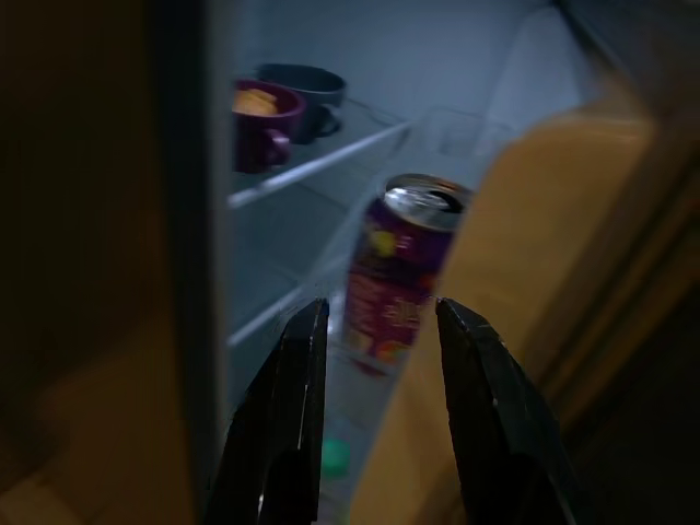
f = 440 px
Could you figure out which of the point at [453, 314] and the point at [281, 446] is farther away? Of the point at [453, 314] and the point at [281, 446], the more remote from the camera is the point at [453, 314].
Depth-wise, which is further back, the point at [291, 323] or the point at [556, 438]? Depth comparison of the point at [291, 323] and the point at [556, 438]: the farther is the point at [291, 323].
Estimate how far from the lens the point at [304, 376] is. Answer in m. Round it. The camera is separated from the point at [304, 376] by 0.08 m.
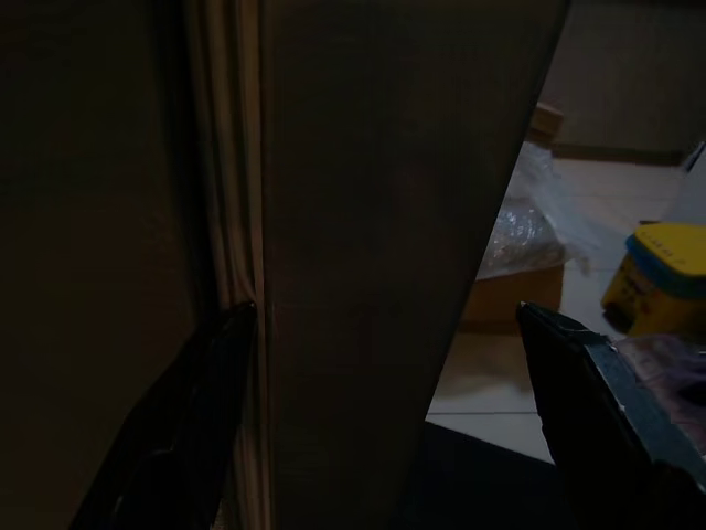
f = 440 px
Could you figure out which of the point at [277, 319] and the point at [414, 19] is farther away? Of the point at [277, 319] and the point at [414, 19], the more remote from the camera is the point at [277, 319].
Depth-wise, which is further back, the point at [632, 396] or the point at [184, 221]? Depth comparison of the point at [632, 396] and the point at [184, 221]: the farther is the point at [184, 221].
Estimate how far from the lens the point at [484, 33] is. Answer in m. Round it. The camera is separated from the point at [484, 33] by 0.07 m.
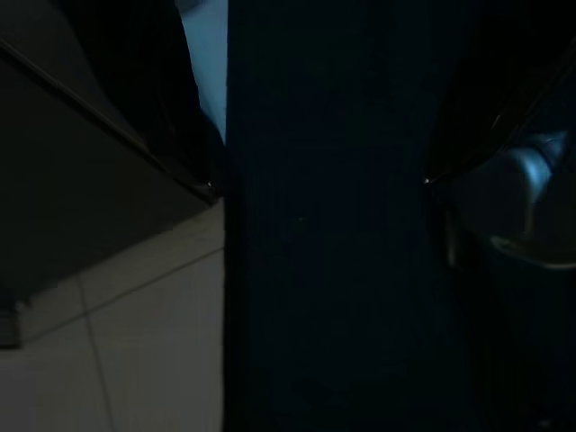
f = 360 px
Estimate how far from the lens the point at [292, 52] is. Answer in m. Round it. The camera is separated from the point at [292, 52] by 0.86 m.
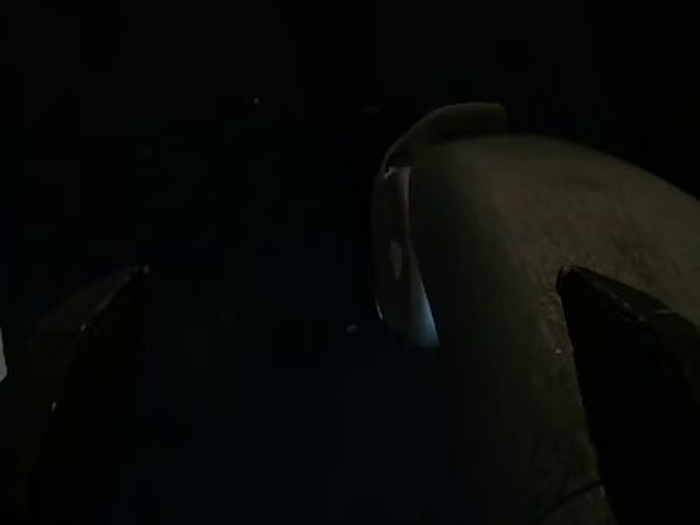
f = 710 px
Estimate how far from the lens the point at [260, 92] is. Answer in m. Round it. The camera is separated from the point at [260, 92] by 0.59 m.
